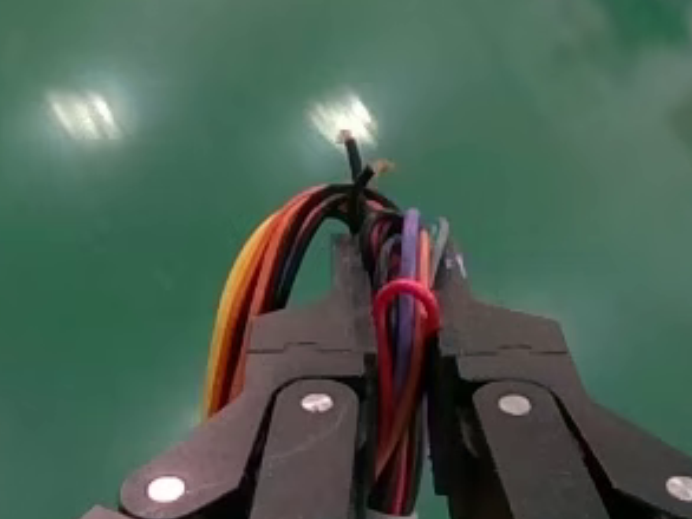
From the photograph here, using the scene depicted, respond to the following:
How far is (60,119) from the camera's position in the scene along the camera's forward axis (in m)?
2.216

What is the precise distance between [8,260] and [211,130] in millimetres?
744

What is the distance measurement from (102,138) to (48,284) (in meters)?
0.452

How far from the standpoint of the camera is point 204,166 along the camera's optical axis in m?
2.422

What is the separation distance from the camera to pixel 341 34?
3.191 m

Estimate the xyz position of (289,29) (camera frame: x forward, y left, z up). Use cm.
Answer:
(300.9, 16.8, 67.2)

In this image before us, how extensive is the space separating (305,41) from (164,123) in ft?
2.486

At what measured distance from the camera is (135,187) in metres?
2.237

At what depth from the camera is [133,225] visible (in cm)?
216.8

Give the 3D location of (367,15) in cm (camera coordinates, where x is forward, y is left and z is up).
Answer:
(336.1, -6.6, 79.6)

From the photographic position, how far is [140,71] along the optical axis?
8.122 ft

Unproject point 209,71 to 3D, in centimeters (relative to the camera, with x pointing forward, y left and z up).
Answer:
(264.7, 35.4, 48.3)

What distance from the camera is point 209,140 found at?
8.152ft

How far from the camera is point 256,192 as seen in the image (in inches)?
97.75

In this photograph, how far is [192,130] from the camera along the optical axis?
8.119 feet
